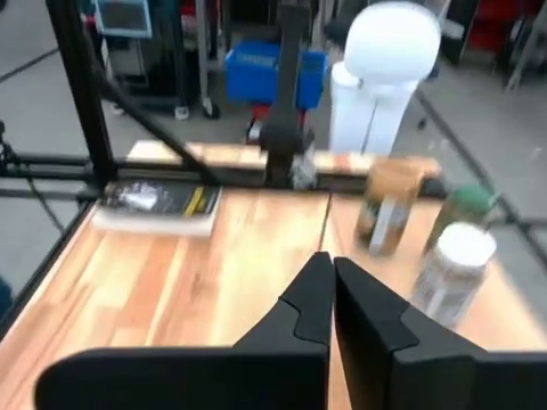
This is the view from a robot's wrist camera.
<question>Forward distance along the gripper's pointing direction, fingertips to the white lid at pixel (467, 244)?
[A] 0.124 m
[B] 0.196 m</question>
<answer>[B] 0.196 m</answer>
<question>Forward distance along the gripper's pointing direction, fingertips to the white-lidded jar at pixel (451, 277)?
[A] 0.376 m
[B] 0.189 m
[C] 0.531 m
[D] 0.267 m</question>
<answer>[B] 0.189 m</answer>
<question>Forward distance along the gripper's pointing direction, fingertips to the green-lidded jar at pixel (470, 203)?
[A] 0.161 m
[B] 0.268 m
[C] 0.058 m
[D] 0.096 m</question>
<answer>[B] 0.268 m</answer>
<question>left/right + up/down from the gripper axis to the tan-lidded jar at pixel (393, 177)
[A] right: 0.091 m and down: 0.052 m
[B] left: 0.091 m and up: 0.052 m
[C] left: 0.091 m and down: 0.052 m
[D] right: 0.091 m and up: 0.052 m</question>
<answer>[A] right: 0.091 m and down: 0.052 m</answer>
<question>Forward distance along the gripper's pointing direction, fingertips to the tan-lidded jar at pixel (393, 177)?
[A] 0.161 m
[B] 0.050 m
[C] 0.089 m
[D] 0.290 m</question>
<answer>[D] 0.290 m</answer>
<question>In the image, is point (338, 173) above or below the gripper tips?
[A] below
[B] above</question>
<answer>[B] above</answer>
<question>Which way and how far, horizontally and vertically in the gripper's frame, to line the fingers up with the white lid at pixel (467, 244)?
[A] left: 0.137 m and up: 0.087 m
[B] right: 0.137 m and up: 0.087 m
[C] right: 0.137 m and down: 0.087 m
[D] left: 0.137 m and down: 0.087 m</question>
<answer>[C] right: 0.137 m and down: 0.087 m</answer>
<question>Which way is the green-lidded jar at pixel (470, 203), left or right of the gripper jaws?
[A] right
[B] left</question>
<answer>[A] right</answer>
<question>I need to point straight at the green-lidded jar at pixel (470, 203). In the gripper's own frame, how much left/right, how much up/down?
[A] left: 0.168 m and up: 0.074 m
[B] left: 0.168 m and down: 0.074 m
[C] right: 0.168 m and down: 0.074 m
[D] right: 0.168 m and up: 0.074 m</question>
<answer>[C] right: 0.168 m and down: 0.074 m</answer>
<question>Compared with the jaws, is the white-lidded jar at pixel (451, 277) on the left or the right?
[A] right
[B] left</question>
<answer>[A] right</answer>
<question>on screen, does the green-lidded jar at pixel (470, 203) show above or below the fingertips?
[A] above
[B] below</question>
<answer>[A] above</answer>
